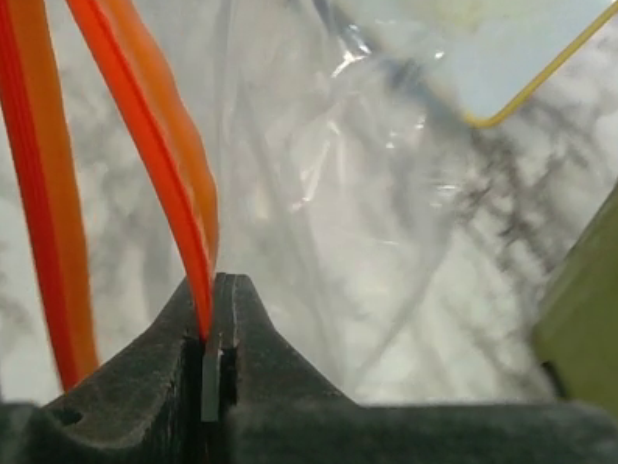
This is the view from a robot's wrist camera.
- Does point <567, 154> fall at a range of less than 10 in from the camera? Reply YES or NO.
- NO
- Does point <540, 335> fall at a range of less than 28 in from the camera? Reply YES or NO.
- YES
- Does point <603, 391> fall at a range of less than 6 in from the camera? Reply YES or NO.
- NO
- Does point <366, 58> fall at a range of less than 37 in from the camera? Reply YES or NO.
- YES
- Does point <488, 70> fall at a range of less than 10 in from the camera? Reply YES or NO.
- NO
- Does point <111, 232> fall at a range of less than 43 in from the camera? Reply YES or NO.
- YES
